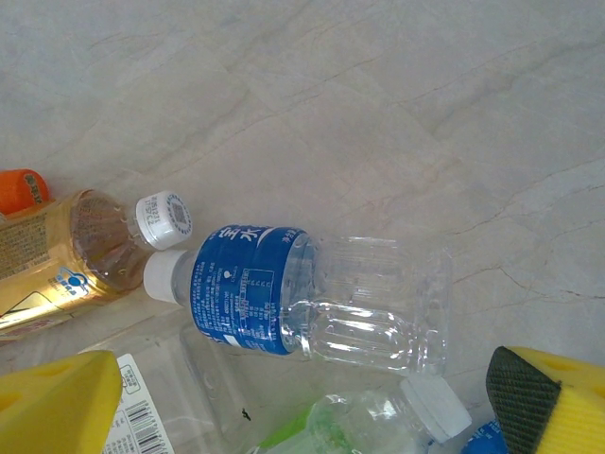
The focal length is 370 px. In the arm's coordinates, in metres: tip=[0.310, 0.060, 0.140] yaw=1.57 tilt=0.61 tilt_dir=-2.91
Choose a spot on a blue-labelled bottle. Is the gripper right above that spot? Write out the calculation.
Blue-labelled bottle: at (302, 298)
Where the gripper would land: (329, 329)
Offset right in the image ≈ -0.012 m
Offset up in the image ≈ 0.013 m
Image right, in the arm's axes = (cos(yaw), sin(yaw)) = (cos(1.57), sin(1.57)) = (0.001, 1.000)
Image up, in the arm's axes = (-sin(yaw), cos(yaw)) = (-1.000, 0.001)
Move = offset right × image right + offset up × image up = -0.012 × (0.001, 1.000) + 0.013 × (-1.000, 0.001) = (-0.013, -0.012) m
Goal = tip + move = (0.310, 0.060) + (-0.013, -0.012) = (0.297, 0.048) m
Distance to move = √((-0.013)² + (-0.012)²) = 0.018 m
Lined up (within 0.02 m)? 0.018 < 0.02, so yes
